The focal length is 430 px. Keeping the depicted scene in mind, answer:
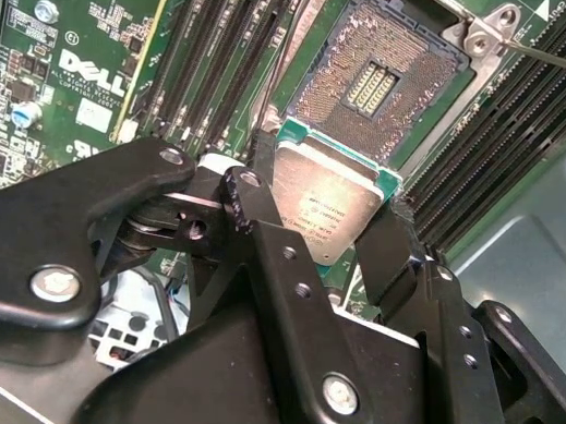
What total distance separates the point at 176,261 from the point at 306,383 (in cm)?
17.9

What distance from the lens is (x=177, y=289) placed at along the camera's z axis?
8.84 inches

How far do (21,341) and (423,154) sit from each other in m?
0.166

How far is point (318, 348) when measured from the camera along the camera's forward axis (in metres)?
0.069

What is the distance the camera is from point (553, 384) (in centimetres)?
9.4

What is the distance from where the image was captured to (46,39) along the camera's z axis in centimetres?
16.7

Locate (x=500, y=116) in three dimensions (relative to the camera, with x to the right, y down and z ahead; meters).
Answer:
(0.090, -0.040, 0.174)

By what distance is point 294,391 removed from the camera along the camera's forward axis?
6.2cm

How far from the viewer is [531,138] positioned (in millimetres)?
179

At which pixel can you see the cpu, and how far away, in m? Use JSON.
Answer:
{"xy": [324, 205], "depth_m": 0.148}

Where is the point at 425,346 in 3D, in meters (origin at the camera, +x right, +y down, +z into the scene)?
(0.032, 0.030, 0.094)

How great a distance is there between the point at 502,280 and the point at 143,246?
0.159 m

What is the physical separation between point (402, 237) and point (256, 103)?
84mm

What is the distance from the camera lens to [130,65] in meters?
0.171

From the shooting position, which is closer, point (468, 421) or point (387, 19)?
point (468, 421)

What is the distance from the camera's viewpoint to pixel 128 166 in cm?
9.7

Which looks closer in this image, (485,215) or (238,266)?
(238,266)

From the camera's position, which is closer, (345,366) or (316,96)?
(345,366)
